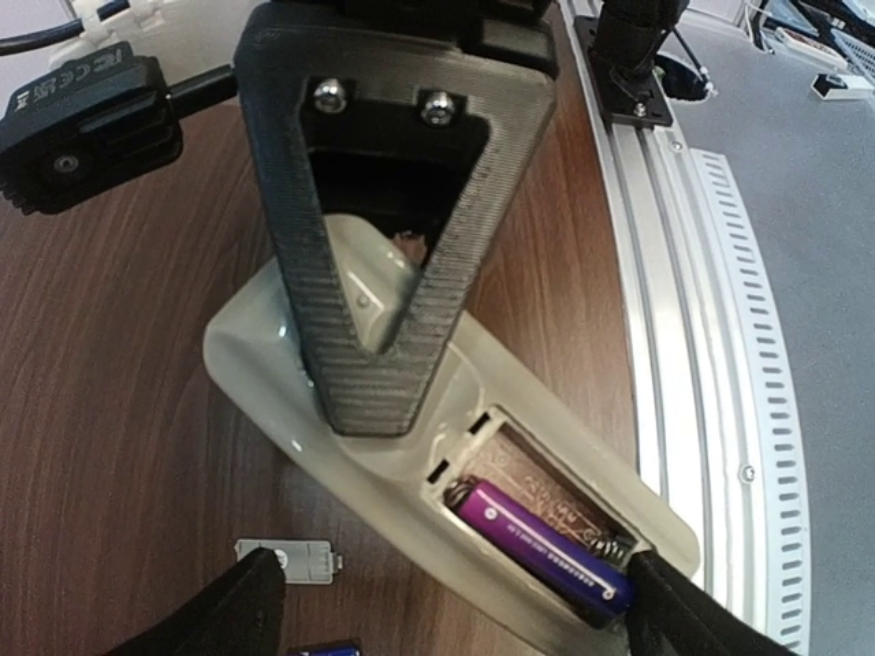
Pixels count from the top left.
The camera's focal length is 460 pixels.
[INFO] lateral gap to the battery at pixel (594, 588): 3 cm right.
